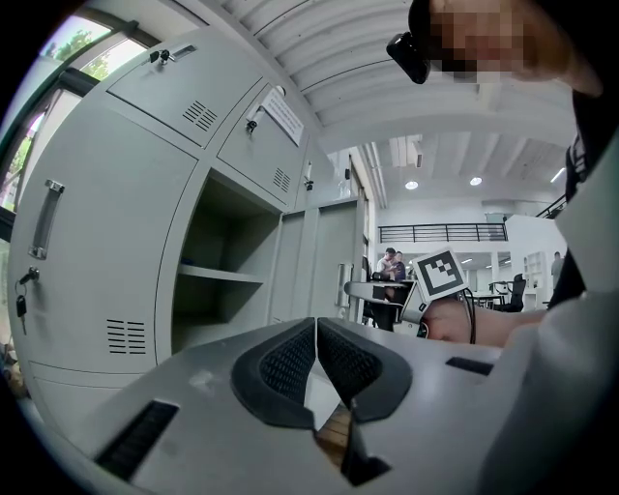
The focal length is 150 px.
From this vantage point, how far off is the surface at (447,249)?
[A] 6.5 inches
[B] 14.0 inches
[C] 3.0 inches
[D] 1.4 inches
[A] 6.5 inches
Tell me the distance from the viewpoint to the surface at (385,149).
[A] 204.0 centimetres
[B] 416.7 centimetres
[B] 416.7 centimetres
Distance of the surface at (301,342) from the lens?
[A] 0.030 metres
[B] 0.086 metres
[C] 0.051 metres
[B] 0.086 metres
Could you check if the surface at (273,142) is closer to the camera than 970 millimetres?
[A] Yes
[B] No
[A] Yes
